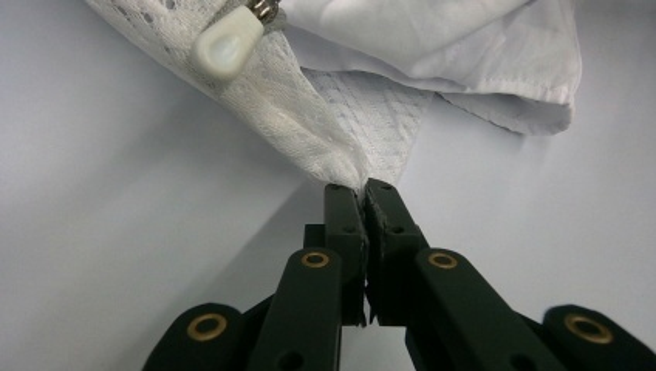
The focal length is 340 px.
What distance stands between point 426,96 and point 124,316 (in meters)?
0.14

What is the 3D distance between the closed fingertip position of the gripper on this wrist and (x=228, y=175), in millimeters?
45

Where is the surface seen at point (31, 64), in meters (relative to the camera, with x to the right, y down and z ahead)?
(-0.101, -0.042, 0.114)

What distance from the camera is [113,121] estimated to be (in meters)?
0.11

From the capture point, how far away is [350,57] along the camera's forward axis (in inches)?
4.87

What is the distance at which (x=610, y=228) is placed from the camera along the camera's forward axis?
0.15 meters

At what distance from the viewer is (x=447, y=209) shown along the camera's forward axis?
0.13m

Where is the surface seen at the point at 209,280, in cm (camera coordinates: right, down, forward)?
(-3.6, 2.9, 10.2)

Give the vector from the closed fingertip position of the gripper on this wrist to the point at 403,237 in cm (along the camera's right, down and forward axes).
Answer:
(0.6, 0.3, -4.4)

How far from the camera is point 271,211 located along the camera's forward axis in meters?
0.11

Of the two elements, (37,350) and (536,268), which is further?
(536,268)

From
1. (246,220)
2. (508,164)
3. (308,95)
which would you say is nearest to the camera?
(308,95)

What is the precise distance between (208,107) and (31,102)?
5.5 centimetres

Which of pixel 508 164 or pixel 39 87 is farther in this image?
pixel 508 164

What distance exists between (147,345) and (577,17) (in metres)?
0.27

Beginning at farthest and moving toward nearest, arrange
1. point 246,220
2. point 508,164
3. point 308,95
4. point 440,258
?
point 508,164
point 246,220
point 308,95
point 440,258

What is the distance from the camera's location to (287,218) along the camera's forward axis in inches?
4.51

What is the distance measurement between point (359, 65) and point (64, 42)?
0.11 m

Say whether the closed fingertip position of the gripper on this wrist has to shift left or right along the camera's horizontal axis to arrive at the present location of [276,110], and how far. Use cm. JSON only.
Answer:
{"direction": "left", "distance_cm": 2.3}

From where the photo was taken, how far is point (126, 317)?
9.3 cm

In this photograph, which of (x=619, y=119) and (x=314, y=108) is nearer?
(x=314, y=108)

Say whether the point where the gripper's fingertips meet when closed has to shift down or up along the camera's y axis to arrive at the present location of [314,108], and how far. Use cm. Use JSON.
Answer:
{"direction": "up", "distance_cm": 2.7}

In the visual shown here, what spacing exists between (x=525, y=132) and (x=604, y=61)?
9.1cm

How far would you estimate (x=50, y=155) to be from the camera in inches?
4.11

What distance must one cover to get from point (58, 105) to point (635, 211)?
0.783ft

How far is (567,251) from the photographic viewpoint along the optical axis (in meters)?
0.14

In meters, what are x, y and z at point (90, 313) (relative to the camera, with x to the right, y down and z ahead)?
(-0.065, 0.035, 0.092)
